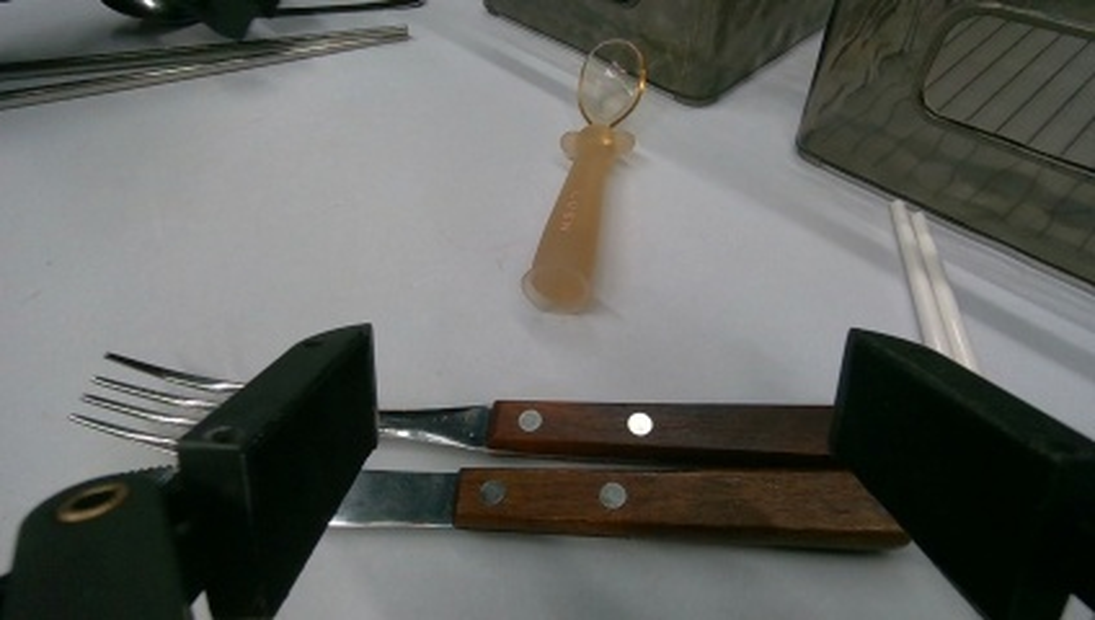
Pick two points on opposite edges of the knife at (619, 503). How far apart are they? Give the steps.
Real size ≈ 1.4 cm
Endpoints: (619, 535), (621, 471)
Size in the image = sqrt((621 - 619)^2 + (535 - 471)^2) = 64 px
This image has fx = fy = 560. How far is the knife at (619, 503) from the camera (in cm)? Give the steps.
Distance = focal length * real size / size in the image = 560 * 1.4 / 64 = 12.2 cm
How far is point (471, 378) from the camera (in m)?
0.157
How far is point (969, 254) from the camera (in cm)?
16.9
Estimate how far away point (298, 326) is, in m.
0.175
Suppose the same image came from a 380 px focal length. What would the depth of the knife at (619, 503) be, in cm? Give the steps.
Distance = focal length * real size / size in the image = 380 * 1.4 / 64 = 8.3 cm
